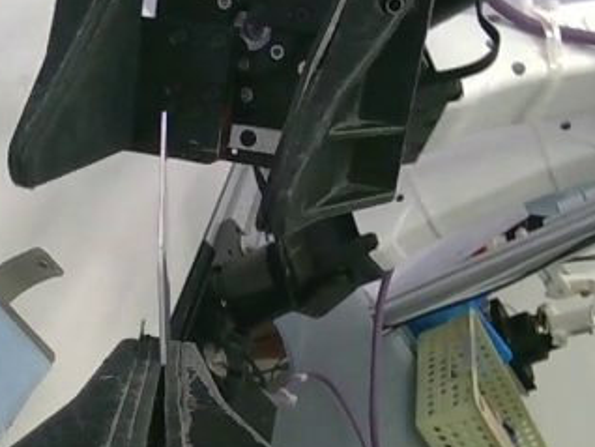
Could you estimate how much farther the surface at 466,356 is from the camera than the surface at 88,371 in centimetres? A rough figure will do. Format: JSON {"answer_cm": 49}
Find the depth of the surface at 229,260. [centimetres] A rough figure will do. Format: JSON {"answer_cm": 64}
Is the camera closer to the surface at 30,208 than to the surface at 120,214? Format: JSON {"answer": true}
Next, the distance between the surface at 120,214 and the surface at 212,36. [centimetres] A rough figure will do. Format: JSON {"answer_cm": 33}
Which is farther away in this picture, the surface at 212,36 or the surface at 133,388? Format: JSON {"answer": "surface at 212,36"}
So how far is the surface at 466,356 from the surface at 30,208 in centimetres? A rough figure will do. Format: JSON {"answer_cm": 64}
